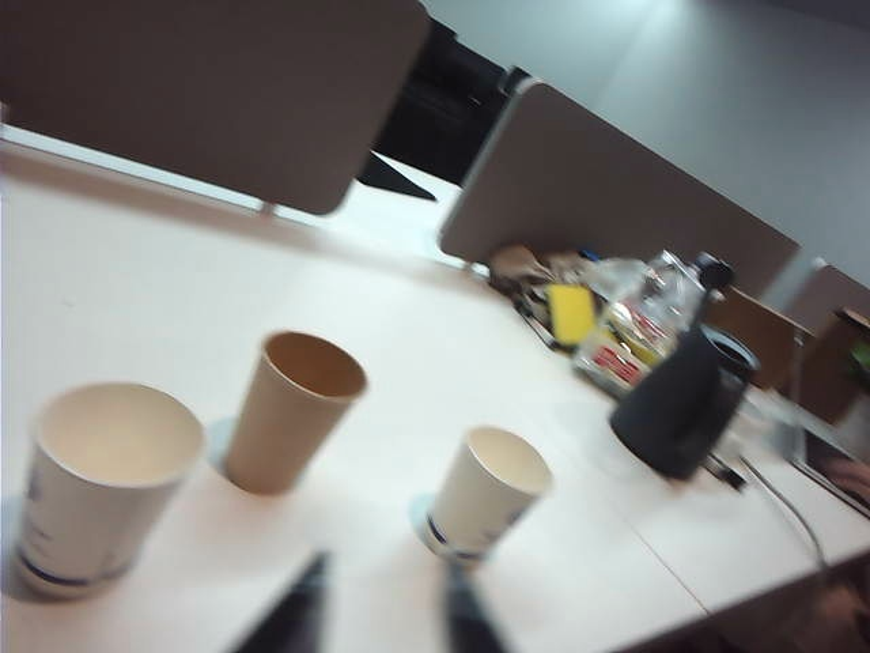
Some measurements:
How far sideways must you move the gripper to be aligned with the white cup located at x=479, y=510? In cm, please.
right: 2.9
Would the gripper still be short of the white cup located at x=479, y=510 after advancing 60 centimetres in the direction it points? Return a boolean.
False
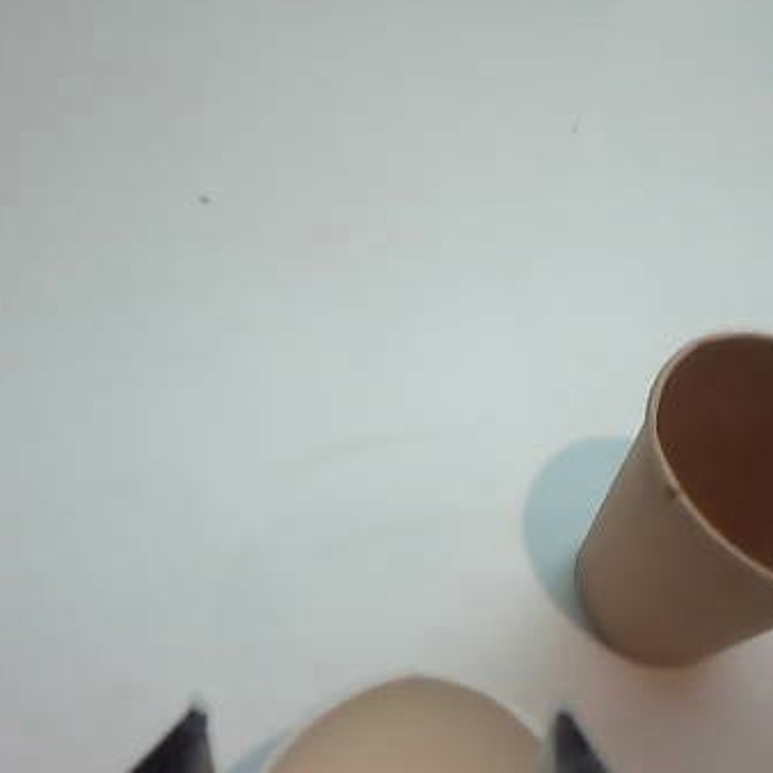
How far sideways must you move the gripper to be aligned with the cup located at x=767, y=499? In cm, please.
right: 9.5
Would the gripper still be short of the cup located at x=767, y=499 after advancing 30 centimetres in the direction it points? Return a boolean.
False
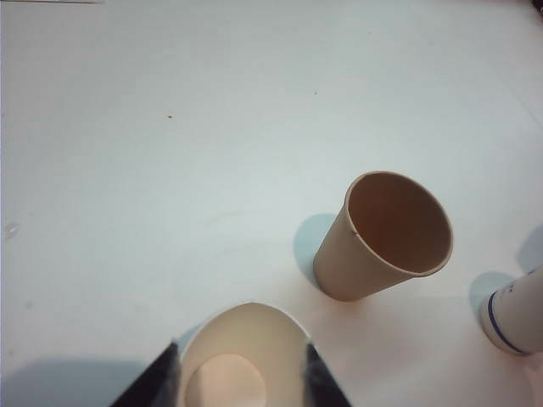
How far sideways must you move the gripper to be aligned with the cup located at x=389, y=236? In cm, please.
right: 9.4
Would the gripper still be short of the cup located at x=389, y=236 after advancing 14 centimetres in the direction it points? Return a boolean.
True
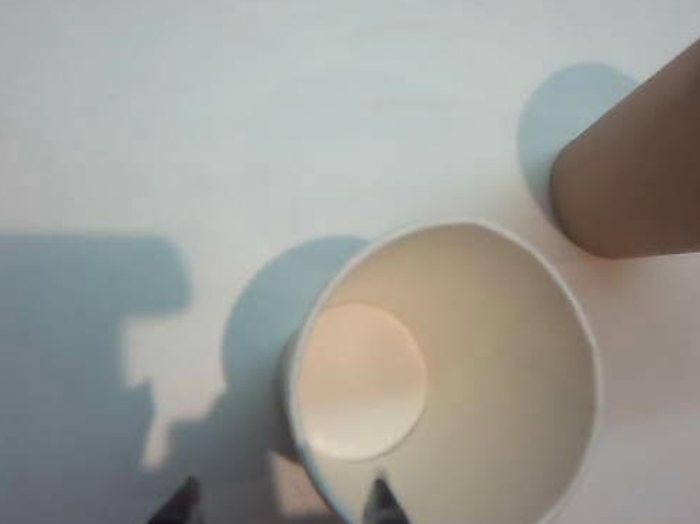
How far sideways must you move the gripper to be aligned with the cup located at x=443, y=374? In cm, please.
right: 4.0
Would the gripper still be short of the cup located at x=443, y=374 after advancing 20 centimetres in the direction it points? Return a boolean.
False
